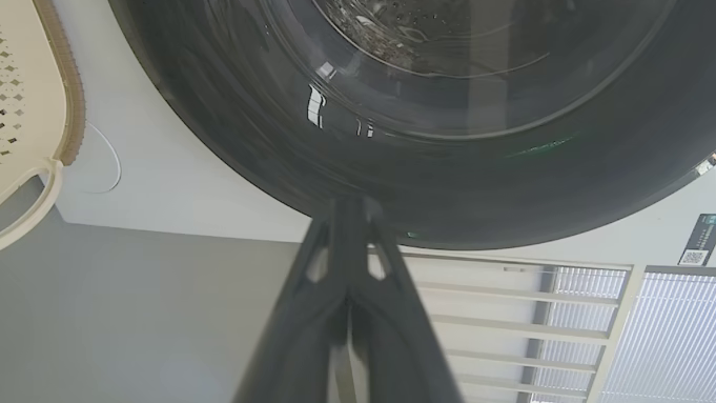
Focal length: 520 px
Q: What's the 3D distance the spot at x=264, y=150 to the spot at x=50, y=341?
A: 15.5 in
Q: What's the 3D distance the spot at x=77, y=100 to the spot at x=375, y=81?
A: 9.7 in
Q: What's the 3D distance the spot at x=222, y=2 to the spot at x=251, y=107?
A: 3.1 in
